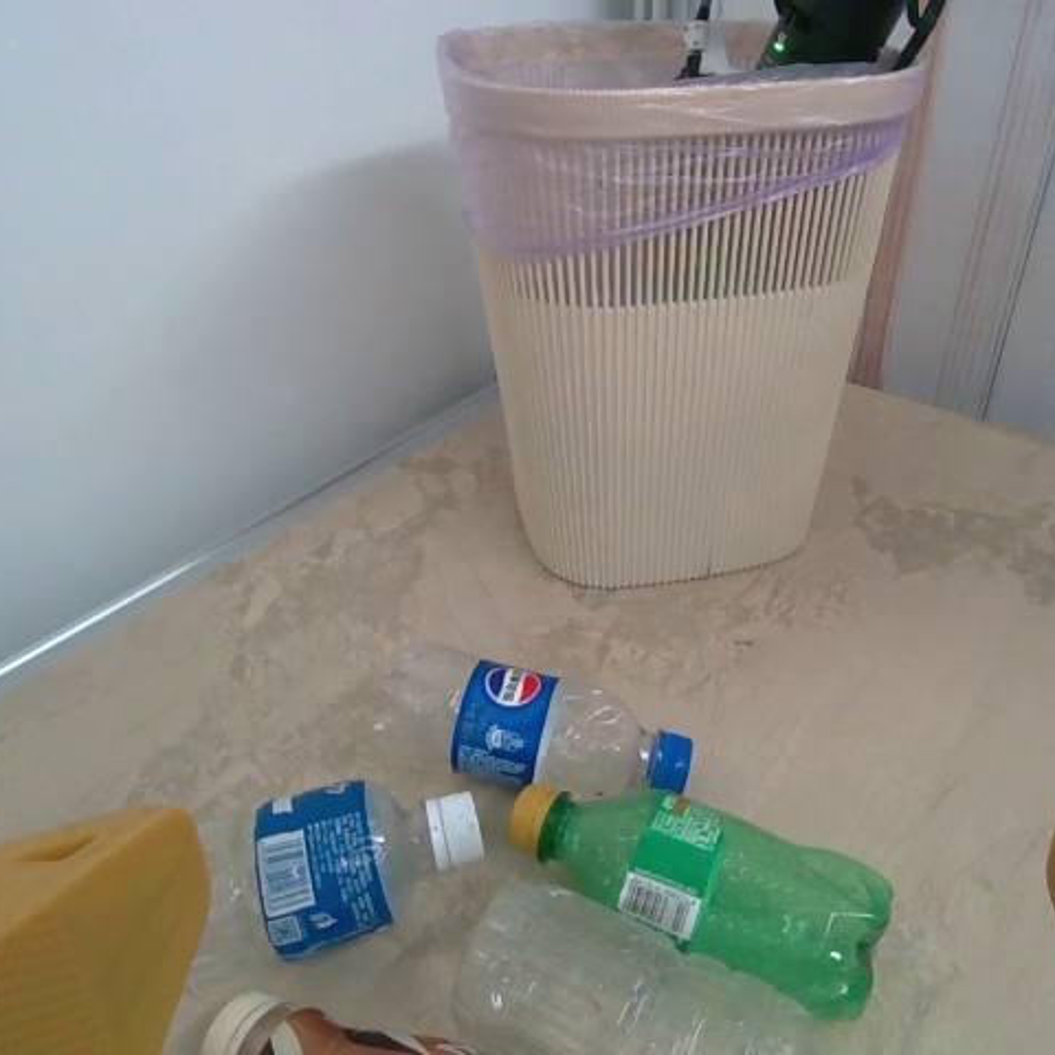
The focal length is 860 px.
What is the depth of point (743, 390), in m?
0.474
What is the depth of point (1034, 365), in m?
0.760
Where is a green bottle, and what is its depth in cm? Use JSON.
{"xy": [733, 869], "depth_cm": 33.4}
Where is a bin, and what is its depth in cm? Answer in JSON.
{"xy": [673, 418], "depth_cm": 48.3}
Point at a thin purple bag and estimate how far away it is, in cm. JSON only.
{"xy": [664, 168], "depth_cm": 39.1}
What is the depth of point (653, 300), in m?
0.434
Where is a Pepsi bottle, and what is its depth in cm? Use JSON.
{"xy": [543, 726], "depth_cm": 40.3}
